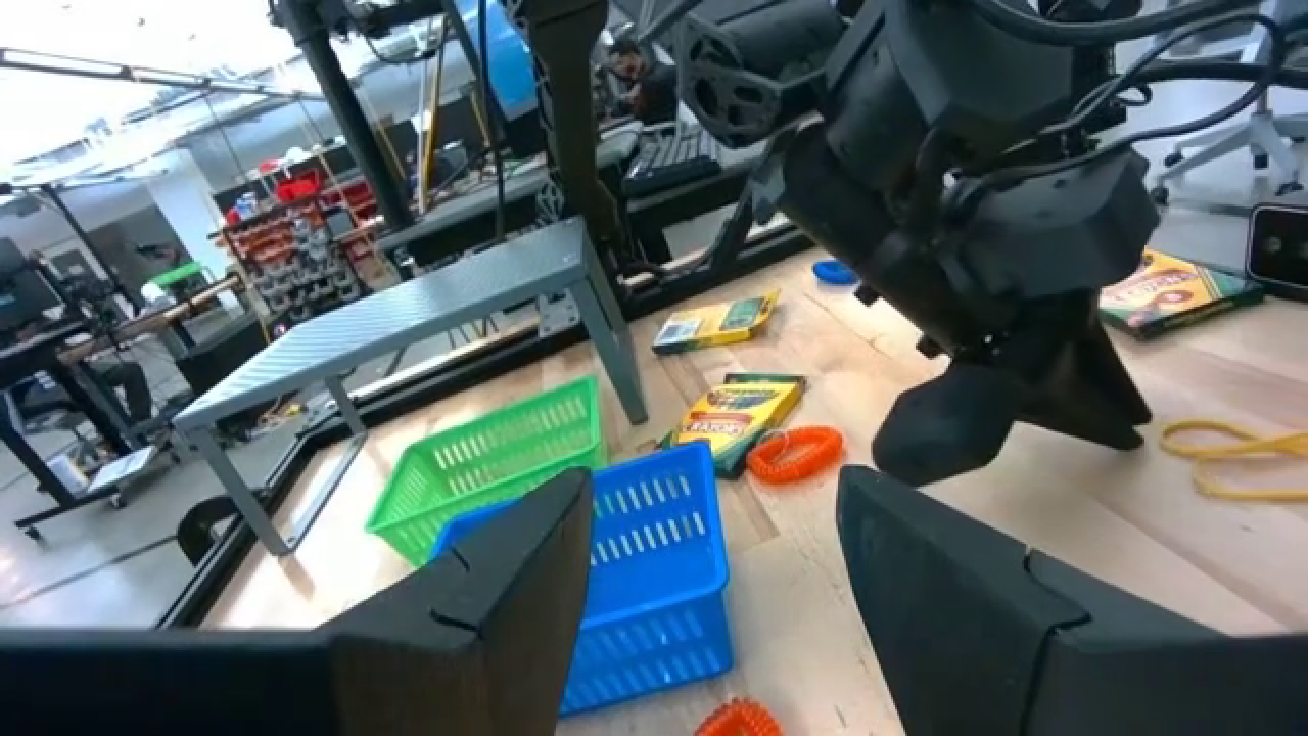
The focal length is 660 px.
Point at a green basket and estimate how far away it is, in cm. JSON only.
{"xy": [479, 463], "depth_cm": 49.0}
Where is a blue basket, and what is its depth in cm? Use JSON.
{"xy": [657, 634], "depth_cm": 26.3}
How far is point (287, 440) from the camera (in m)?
0.735
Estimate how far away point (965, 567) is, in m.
0.071
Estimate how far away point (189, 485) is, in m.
3.563
